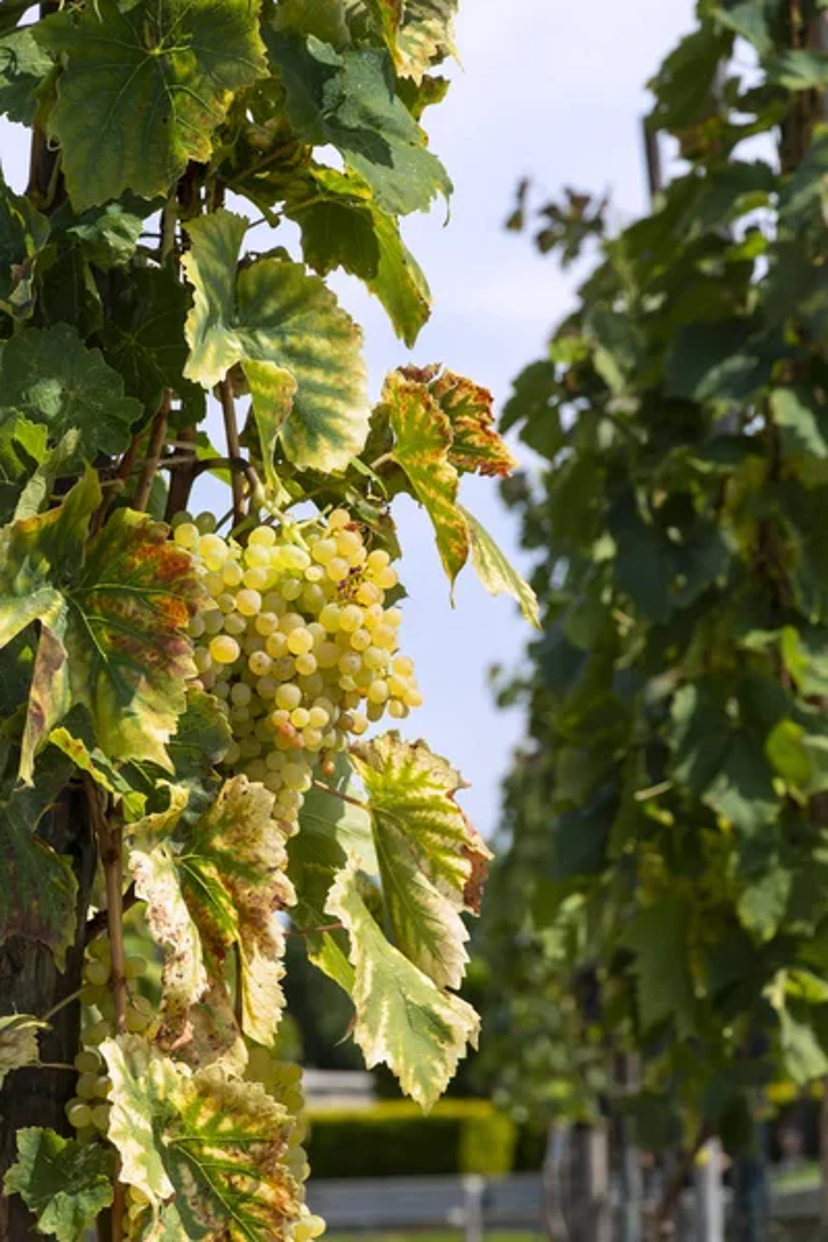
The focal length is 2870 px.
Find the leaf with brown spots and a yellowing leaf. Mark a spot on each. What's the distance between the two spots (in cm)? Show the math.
Leaf with brown spots: pixel (216, 913), depth ≈ 161.3 cm
Yellowing leaf: pixel (121, 642), depth ≈ 155.7 cm
Gap across the image ≈ 16.0 cm
Depth gap = 161.3 - 155.7 = 5.6 cm
Straight-line distance = √(gap across the image² + depth gap²) = √(16.0² + 5.6²) = 17.0 cm
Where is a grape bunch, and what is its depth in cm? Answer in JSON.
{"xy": [299, 646], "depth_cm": 162.6}
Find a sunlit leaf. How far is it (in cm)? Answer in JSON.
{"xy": [400, 1004], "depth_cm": 166.0}
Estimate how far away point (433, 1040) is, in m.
1.658
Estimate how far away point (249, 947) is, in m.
1.614
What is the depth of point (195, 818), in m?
1.618
